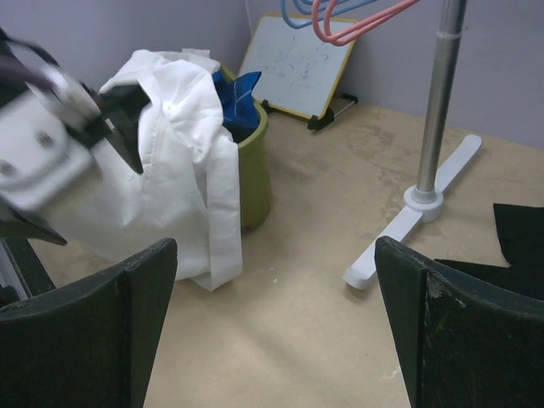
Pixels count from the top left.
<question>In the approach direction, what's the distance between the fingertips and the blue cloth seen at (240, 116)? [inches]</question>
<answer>13.9 inches</answer>
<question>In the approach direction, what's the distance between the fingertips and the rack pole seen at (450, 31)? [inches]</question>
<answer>10.4 inches</answer>
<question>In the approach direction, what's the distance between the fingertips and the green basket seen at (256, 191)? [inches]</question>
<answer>9.7 inches</answer>
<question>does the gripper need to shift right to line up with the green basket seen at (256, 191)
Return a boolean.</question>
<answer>false</answer>
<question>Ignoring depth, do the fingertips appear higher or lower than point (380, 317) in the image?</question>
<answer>higher</answer>
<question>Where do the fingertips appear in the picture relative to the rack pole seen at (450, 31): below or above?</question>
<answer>below</answer>
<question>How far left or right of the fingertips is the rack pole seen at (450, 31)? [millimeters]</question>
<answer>right by 176 millimeters</answer>
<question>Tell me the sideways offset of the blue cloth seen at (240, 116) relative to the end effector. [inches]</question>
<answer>left by 2.2 inches</answer>
